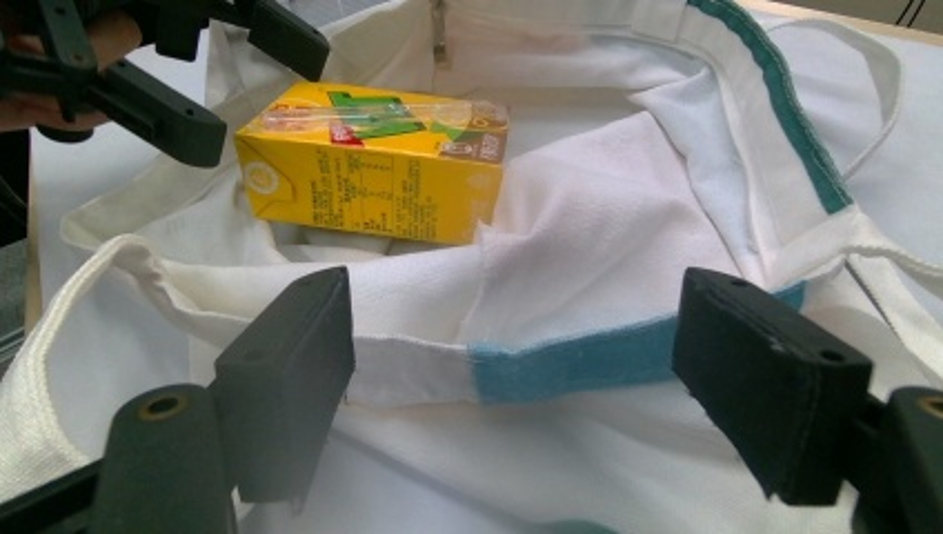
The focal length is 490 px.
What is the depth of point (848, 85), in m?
0.279
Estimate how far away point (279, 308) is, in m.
0.081
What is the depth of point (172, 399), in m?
0.063
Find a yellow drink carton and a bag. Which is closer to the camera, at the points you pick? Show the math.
Yellow drink carton: at (368, 161), depth ≈ 18.5 cm
Bag: at (672, 172), depth ≈ 22.1 cm
Compare the depths: 18.5 < 22.1
Answer: yellow drink carton
